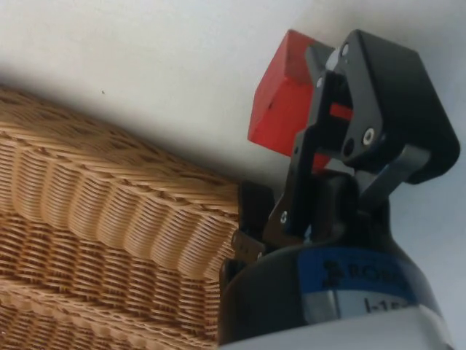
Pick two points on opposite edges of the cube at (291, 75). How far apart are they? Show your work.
Real size ≈ 6.6 cm
Edges: (267, 148), (305, 35)
Apparent size = √((305 - 267)² + (148 - 35)²) = 119 px
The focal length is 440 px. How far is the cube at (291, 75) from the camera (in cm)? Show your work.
Depth = focal length · real size / apparent size = 440 · 6.6 / 119 = 24.4 cm
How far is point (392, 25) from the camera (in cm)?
24.3
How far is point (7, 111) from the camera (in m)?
0.274
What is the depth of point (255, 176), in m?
0.338
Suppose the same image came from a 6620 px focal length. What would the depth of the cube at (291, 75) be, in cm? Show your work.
Depth = focal length · real size / apparent size = 6620 · 6.6 / 119 = 367.2 cm
